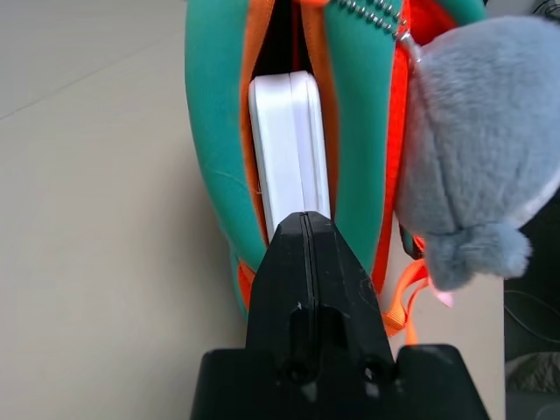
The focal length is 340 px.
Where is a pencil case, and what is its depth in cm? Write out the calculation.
Pixel: (289, 144)
Edges: (256, 160), (325, 151)
Apparent span = √((325 - 256)² + (160 - 151)²) = 70 px
Actual span ≈ 2.9 cm
Distance = focal length × actual span / apparent span = 340 × 2.9 / 70 = 14.1 cm
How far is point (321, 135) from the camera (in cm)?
14.3
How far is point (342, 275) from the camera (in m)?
0.087
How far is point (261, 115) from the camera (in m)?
0.136
